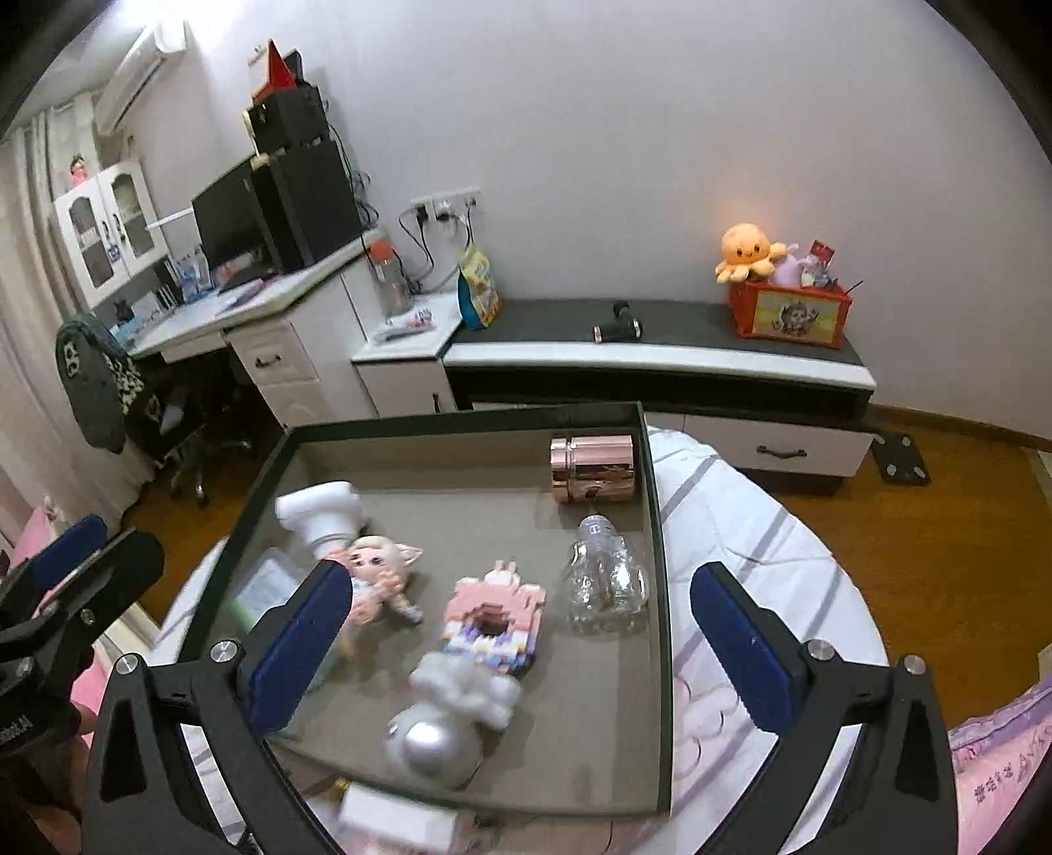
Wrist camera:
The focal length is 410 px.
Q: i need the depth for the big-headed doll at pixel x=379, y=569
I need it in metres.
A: 0.215 metres.
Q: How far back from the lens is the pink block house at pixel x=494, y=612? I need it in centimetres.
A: 20.1 centimetres.
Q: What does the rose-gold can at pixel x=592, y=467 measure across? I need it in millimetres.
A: 52 millimetres.
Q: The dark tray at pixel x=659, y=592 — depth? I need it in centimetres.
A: 17.3 centimetres.
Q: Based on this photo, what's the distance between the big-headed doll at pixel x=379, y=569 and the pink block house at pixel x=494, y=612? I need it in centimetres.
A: 7.0 centimetres.
